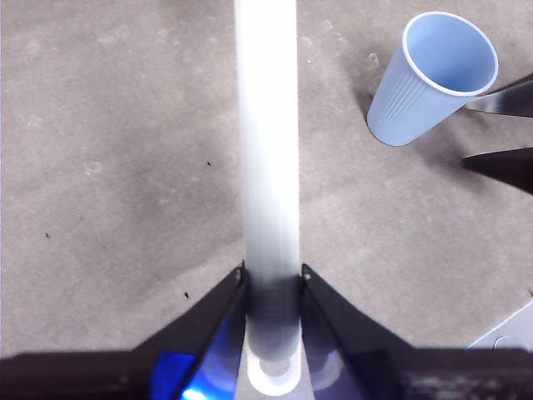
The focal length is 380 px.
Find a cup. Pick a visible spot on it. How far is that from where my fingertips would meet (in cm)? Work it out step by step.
Where the fingertips would meet: pixel (272, 277), depth: about 13.3 cm
Cup: pixel (443, 64), depth: about 34.7 cm
Forward = object depth - fingertip depth = 34.7 - 13.3 = 21.4 cm
Right of the fingertips: about 15.6 cm
Down from the fingertips: about -15.1 cm
Total distance = sqrt(forward^2 + right^2 + down^2) = sqrt(21.4^2 + 15.6^2 + (-15.1)^2) = 30.5 cm
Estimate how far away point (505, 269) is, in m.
0.366
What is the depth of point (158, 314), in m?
0.303
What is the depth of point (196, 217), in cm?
33.5
